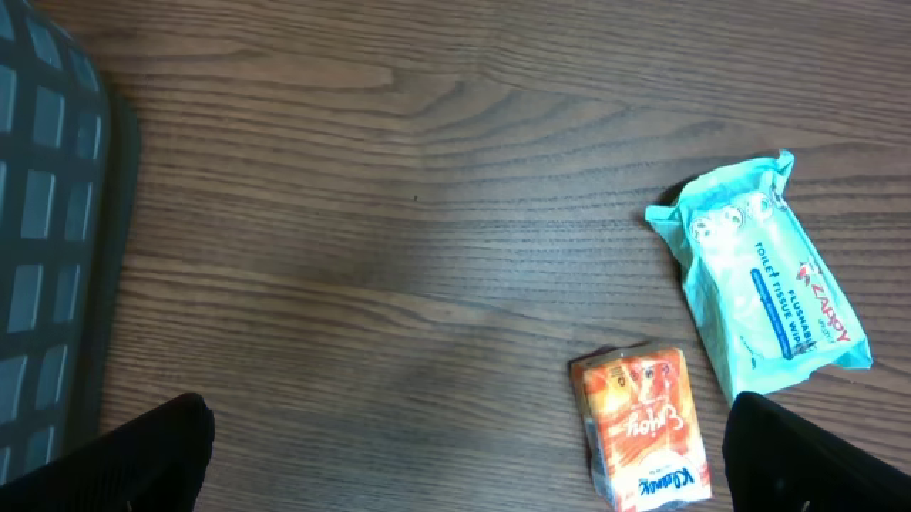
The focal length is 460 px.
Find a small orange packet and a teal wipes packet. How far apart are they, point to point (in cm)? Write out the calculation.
Small orange packet: at (631, 381), depth ≈ 22.9 cm
Teal wipes packet: at (773, 313), depth ≈ 22.7 cm
Difference across the image ≈ 7.8 cm
Depth difference = 22.9 − 22.7 = 0.2 cm
Total distance = √(difference across the image² + depth difference²) = √(7.8² + 0.2²) = 7.8 cm
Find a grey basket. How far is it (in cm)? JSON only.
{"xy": [54, 108], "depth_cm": 17.9}
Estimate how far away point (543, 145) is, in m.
0.26
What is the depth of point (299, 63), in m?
0.26
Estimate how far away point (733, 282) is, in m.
0.23
